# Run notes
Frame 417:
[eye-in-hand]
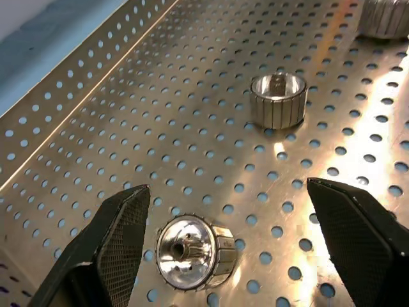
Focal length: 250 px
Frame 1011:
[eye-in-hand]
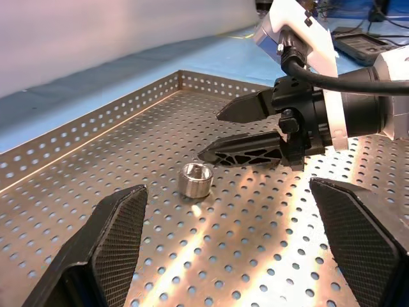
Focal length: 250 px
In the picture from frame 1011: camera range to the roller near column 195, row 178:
257mm.
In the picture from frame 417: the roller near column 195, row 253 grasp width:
45mm.
